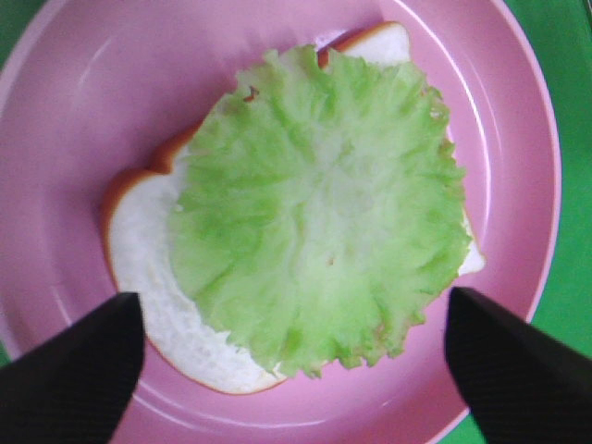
Euclidean distance to the plate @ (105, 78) from fingertips	3.8 inches.
